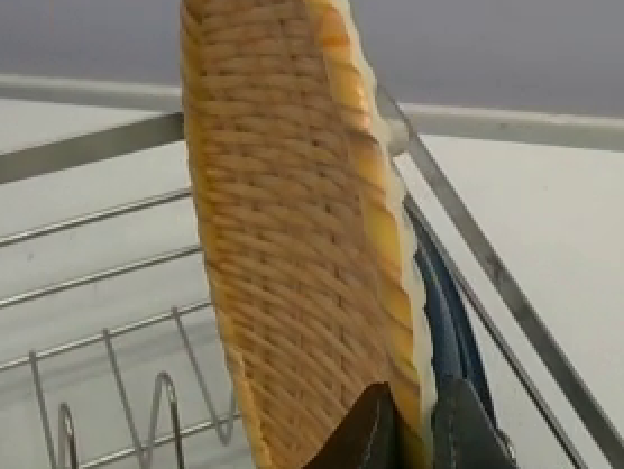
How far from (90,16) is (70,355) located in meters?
0.23

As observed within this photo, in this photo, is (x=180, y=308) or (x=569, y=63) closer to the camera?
(x=180, y=308)

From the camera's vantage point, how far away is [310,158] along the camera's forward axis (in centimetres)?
17.5

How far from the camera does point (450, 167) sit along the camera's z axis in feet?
1.59

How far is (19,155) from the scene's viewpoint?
34.0 centimetres

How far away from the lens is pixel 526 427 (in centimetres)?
36.3

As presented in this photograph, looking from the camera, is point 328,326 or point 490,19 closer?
point 328,326

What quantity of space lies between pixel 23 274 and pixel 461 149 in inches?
9.25

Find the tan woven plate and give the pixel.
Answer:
(281, 173)

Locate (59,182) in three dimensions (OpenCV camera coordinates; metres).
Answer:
(-0.130, -0.026, 0.492)

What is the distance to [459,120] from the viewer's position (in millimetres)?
528

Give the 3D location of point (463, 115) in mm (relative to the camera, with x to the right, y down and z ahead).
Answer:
(91, -71, 531)

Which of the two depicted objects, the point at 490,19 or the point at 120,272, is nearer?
the point at 120,272

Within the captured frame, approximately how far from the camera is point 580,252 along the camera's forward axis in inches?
17.05

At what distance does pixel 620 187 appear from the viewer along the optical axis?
465 mm

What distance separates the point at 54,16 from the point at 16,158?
9.25 inches

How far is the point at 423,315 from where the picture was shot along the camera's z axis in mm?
124

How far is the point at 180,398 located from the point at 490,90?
0.865 ft
